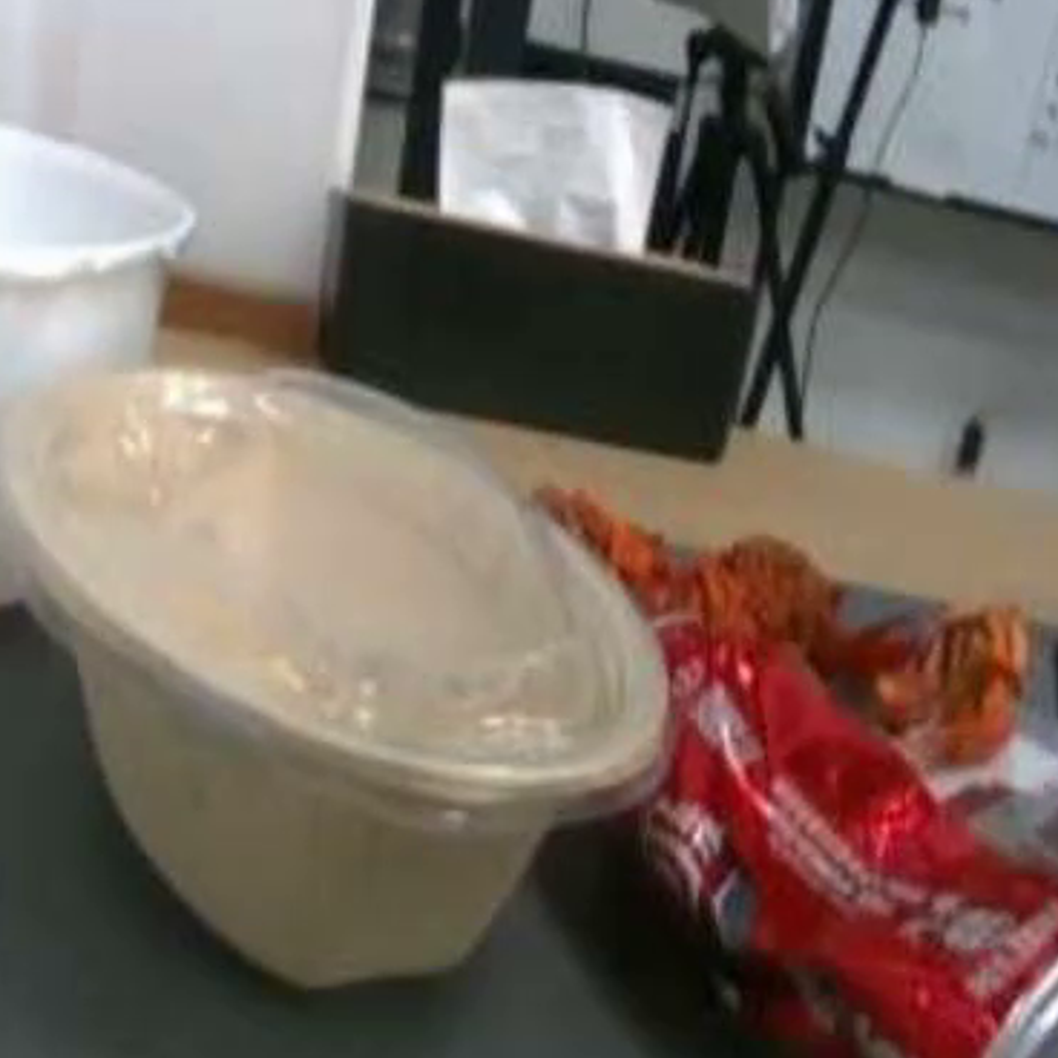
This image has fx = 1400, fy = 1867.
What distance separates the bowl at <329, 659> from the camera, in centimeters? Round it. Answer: 28 cm
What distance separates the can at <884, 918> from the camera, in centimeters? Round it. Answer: 30 cm
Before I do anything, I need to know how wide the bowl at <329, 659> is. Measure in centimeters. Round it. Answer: 17 cm
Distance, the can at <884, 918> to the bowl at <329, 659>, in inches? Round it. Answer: 5 in
